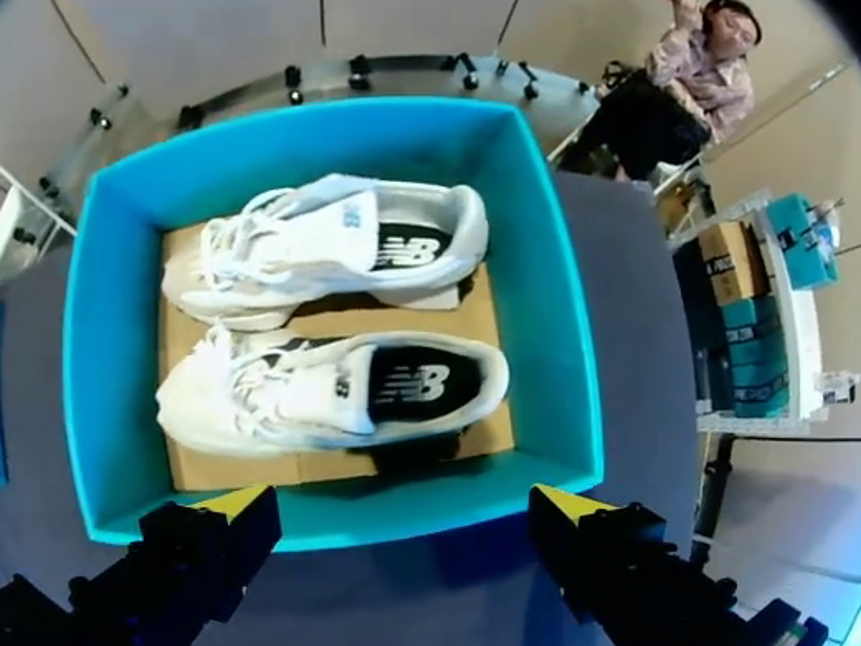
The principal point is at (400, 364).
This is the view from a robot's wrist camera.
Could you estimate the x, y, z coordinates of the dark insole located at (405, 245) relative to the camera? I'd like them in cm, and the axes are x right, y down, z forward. 0.1, -10.3, 29.3
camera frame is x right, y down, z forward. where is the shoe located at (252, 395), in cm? -10.6, 2.2, 22.5
